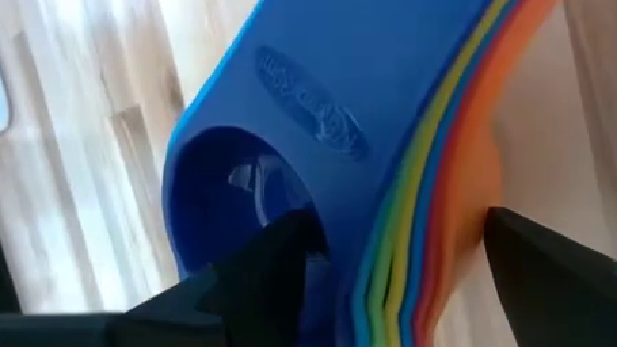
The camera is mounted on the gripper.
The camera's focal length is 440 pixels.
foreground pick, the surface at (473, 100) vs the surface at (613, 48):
The surface at (473, 100)
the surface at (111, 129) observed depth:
29 centimeters
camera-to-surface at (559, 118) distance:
12 centimeters
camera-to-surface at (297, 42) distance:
8 centimeters
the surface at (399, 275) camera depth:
9 centimeters
